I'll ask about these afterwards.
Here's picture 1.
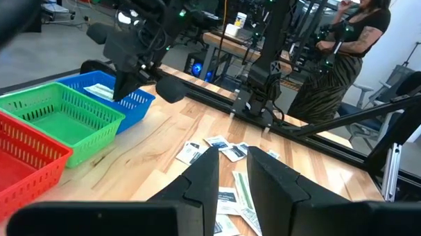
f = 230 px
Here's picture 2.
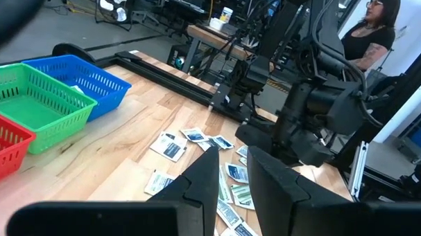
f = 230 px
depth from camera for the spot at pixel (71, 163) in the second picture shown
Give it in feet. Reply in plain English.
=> The range from the camera to the spot at pixel (71, 163) in the second picture shown is 1.1 feet.
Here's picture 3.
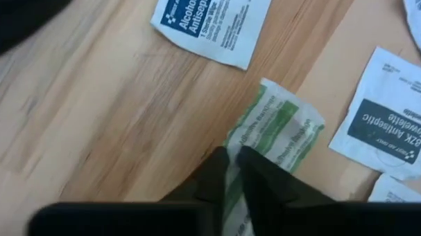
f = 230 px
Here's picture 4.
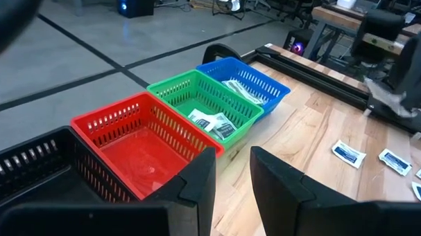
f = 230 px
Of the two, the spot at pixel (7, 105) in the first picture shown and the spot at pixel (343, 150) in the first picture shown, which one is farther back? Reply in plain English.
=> Measured from the camera, the farther of the spot at pixel (7, 105) in the first picture shown and the spot at pixel (343, 150) in the first picture shown is the spot at pixel (343, 150) in the first picture shown.
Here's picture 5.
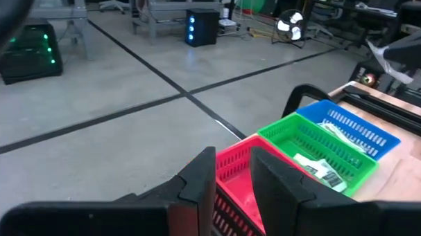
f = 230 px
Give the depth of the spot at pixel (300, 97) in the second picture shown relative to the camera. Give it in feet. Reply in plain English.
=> In camera coordinates, the spot at pixel (300, 97) in the second picture shown has a depth of 1.2 feet.
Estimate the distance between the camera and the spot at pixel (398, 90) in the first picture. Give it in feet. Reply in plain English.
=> The camera is separated from the spot at pixel (398, 90) in the first picture by 7.0 feet.
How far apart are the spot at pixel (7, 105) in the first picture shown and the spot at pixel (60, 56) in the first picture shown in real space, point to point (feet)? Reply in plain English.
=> distance from the spot at pixel (7, 105) in the first picture shown to the spot at pixel (60, 56) in the first picture shown is roughly 8.9 feet
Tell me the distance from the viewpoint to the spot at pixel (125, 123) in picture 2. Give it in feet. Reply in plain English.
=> The spot at pixel (125, 123) in picture 2 has a depth from the camera of 1.5 feet.
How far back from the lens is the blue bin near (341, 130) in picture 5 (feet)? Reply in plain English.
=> In camera coordinates, the blue bin near (341, 130) in picture 5 has a depth of 1.5 feet.
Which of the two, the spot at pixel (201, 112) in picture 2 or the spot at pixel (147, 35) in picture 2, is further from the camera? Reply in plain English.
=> When the spot at pixel (201, 112) in picture 2 and the spot at pixel (147, 35) in picture 2 are compared by camera distance, the farther is the spot at pixel (147, 35) in picture 2.
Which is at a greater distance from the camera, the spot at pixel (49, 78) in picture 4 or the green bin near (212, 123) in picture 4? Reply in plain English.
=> Depth comparison of the spot at pixel (49, 78) in picture 4 and the green bin near (212, 123) in picture 4: the farther is the spot at pixel (49, 78) in picture 4.
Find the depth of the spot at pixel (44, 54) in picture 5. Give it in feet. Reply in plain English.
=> Seen from the camera, the spot at pixel (44, 54) in picture 5 lies at a depth of 7.0 feet.
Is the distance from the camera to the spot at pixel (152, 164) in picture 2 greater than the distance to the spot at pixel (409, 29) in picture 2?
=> No.
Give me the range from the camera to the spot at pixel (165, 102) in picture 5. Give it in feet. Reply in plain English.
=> The photo places the spot at pixel (165, 102) in picture 5 at a depth of 6.9 feet.
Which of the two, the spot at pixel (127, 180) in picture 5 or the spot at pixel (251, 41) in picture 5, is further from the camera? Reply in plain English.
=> When the spot at pixel (127, 180) in picture 5 and the spot at pixel (251, 41) in picture 5 are compared by camera distance, the farther is the spot at pixel (251, 41) in picture 5.
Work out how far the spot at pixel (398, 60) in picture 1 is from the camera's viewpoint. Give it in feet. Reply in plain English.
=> Relative to the camera, the spot at pixel (398, 60) in picture 1 sits at a depth of 11.3 feet.
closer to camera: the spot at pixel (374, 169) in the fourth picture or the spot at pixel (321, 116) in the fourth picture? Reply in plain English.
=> Between the spot at pixel (374, 169) in the fourth picture and the spot at pixel (321, 116) in the fourth picture, the one more in the foreground is the spot at pixel (374, 169) in the fourth picture.
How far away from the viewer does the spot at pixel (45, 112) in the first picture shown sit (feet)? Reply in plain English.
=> The distance from the camera to the spot at pixel (45, 112) in the first picture shown is 1.3 feet.
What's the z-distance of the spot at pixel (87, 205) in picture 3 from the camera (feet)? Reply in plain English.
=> The photo places the spot at pixel (87, 205) in picture 3 at a depth of 0.1 feet.
